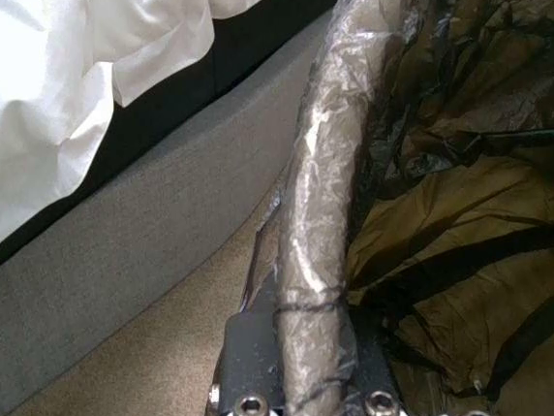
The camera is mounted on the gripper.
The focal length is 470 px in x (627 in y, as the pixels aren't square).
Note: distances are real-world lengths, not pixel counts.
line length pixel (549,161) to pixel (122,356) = 56.4 cm.
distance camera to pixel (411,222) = 20.8 cm.
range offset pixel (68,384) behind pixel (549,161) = 39.2 cm.
